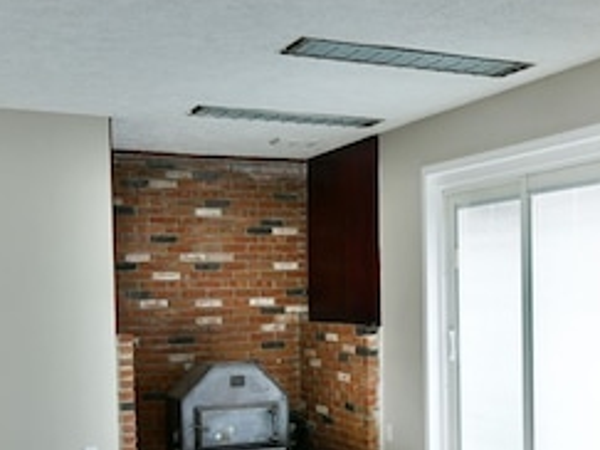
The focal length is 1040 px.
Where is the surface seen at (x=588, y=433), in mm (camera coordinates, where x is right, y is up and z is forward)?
(1343, -968, 4665)

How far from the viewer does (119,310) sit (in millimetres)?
7196

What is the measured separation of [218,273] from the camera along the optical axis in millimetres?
7484

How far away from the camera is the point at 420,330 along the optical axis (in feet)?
19.8

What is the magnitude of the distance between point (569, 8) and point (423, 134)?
236cm

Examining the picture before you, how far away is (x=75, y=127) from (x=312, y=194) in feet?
7.13

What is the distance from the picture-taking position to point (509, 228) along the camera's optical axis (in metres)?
5.37

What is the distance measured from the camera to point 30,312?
5772mm

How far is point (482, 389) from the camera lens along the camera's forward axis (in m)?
5.64

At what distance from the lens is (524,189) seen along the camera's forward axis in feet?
17.1

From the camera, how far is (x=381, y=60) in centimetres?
447

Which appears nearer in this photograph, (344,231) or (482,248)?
(482,248)

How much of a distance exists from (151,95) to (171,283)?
2.35 meters

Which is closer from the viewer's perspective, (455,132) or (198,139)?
(455,132)

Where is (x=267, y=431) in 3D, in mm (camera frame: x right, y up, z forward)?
(-207, -1339, 6664)

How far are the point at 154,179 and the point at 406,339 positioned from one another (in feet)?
7.34

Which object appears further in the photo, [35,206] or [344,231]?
[344,231]

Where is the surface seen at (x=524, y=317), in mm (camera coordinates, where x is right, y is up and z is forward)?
(1150, -473, 5206)

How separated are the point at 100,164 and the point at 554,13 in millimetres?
3004

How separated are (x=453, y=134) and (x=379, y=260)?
1.19 m

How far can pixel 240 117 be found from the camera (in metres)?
5.90
